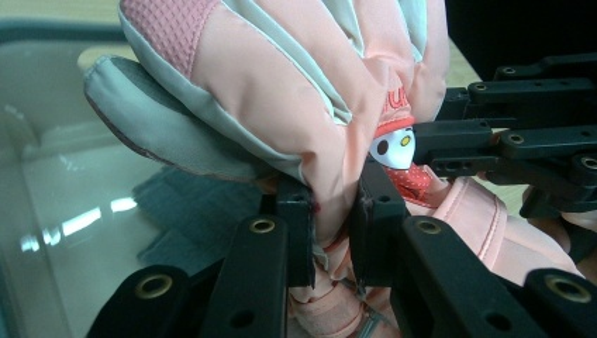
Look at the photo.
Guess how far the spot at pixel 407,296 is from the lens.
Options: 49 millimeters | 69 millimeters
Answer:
69 millimeters
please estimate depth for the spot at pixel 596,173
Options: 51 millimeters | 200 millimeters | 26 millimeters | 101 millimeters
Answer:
101 millimeters
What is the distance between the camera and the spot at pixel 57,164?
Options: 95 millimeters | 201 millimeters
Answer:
201 millimeters
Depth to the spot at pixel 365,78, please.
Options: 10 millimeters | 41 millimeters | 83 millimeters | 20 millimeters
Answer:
83 millimeters
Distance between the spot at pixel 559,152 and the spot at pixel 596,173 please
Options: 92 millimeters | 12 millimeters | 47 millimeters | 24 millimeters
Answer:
12 millimeters
